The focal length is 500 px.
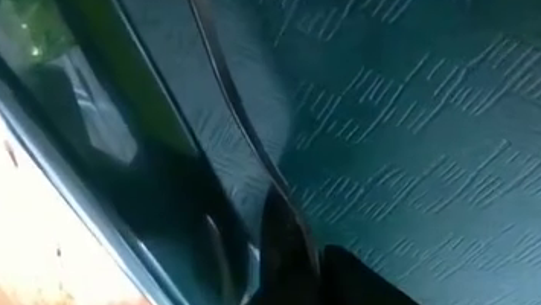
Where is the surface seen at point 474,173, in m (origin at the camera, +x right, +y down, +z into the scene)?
(0.043, 0.004, 0.104)

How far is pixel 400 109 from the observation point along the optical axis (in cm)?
9.9

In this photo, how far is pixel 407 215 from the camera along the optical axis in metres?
0.11

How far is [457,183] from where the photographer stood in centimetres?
10.7

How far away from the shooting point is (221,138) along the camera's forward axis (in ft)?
0.37

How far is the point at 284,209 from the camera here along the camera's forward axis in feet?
0.39

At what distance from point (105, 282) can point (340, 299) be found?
0.316 ft

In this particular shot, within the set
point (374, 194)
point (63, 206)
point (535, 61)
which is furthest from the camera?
point (63, 206)

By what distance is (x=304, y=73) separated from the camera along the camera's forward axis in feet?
0.33

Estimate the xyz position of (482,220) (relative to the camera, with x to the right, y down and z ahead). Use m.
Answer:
(0.048, 0.015, 0.111)

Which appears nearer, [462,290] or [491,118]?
[491,118]

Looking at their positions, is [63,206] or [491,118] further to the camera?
[63,206]

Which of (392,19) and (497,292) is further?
(497,292)

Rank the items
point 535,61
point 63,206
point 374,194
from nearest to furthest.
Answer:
point 535,61, point 374,194, point 63,206

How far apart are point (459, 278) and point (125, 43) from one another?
9.6 centimetres

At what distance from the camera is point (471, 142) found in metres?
0.10

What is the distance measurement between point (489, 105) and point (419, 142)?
0.049 ft

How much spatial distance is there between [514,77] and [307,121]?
0.131 ft

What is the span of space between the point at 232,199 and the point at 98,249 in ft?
0.16

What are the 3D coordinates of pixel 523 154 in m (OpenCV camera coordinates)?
(0.051, 0.001, 0.100)

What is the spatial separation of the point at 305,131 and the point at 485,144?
0.120 feet

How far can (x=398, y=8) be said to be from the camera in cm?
8.8

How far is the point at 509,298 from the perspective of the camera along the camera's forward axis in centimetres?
12.3
